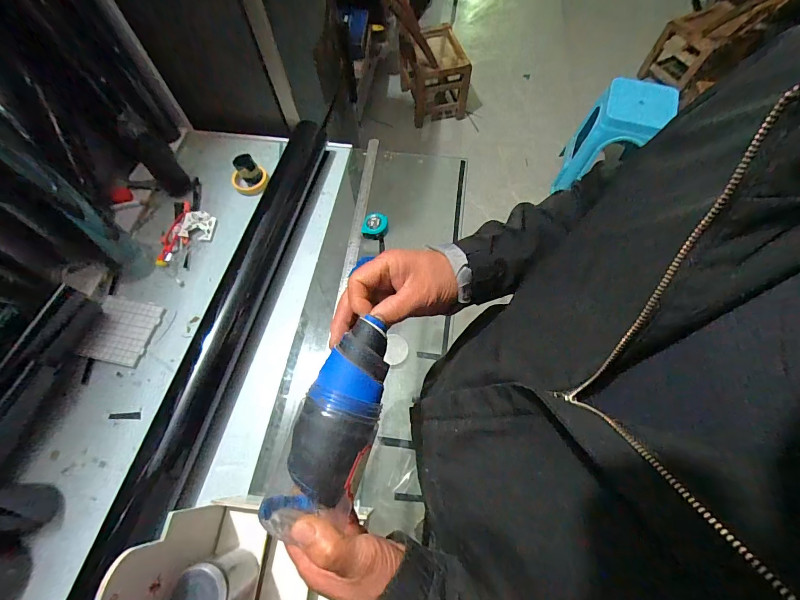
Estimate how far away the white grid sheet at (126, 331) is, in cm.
82.3
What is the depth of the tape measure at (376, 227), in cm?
91.2
